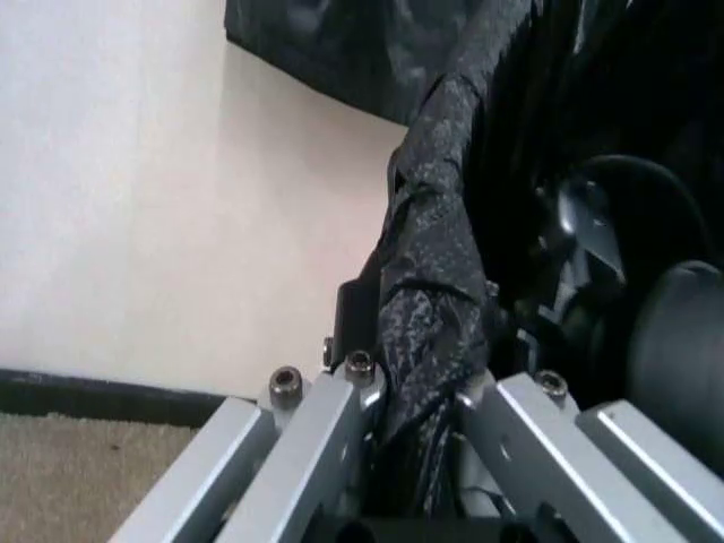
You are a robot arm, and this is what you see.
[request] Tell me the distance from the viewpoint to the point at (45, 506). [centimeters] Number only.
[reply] 39.5
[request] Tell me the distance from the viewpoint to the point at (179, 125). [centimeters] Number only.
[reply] 33.2
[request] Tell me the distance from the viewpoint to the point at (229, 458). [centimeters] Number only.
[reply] 7.0
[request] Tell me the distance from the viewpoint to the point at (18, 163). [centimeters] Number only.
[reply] 32.0
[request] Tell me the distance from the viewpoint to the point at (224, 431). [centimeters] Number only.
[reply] 7.5
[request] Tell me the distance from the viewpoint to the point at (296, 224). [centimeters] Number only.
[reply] 40.4
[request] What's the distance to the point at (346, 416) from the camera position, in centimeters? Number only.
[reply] 8.1
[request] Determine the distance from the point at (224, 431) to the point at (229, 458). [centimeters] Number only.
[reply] 0.6
